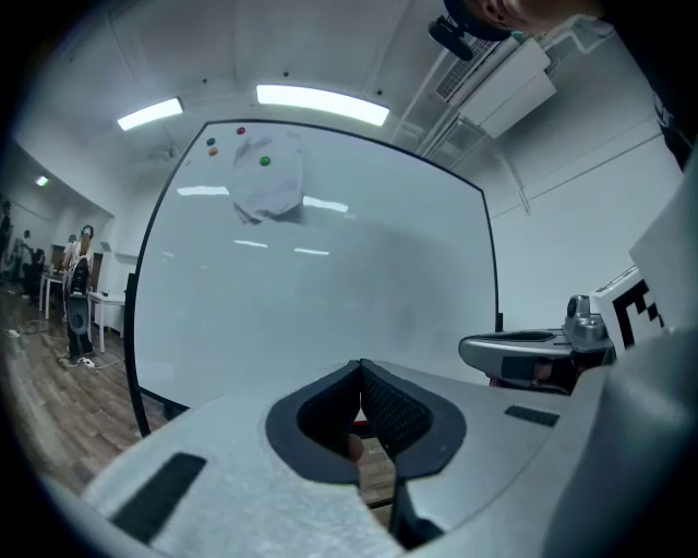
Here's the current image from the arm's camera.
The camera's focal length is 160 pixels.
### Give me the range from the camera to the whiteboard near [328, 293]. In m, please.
0.372 m

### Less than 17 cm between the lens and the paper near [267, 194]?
no

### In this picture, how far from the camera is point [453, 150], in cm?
160.4 cm

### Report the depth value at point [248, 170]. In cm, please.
35.4 cm

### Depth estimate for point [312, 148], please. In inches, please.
16.3 in

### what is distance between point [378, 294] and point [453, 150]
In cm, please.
239.1 cm

